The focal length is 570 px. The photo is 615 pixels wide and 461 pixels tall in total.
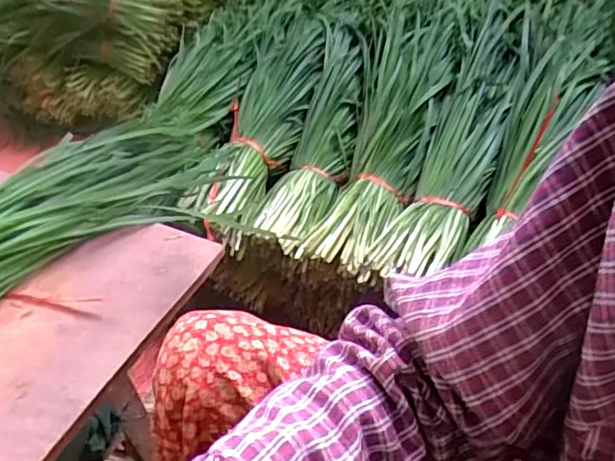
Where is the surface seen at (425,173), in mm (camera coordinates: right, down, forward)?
(156, -75, 753)

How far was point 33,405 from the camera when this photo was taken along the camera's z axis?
0.495 metres

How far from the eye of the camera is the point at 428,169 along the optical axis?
2.474 ft

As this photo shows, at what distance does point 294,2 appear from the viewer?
998mm

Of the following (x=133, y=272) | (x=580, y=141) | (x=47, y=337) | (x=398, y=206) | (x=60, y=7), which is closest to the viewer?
(x=580, y=141)

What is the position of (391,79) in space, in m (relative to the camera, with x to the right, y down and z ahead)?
(0.118, -0.213, 0.802)

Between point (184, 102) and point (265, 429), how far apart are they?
0.737 m

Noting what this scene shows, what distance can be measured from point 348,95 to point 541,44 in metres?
0.283

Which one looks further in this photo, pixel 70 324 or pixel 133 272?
pixel 133 272

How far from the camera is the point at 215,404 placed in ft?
1.433

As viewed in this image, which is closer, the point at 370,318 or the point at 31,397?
the point at 370,318

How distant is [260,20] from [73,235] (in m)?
0.561

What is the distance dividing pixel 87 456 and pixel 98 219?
26.9 cm

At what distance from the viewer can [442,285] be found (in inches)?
11.35

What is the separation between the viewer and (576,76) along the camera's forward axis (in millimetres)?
757

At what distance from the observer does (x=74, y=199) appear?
0.671 m

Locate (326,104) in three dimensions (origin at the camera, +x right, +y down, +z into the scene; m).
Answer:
(0.029, -0.187, 0.845)

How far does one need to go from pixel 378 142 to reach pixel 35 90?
118.7 cm

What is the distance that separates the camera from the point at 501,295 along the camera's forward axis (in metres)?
0.240

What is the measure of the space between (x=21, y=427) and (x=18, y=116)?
55.30 inches

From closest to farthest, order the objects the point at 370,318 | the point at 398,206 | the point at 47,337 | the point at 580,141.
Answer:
the point at 580,141 < the point at 370,318 < the point at 47,337 < the point at 398,206

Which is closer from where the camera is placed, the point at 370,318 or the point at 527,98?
the point at 370,318

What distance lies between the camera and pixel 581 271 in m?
0.234
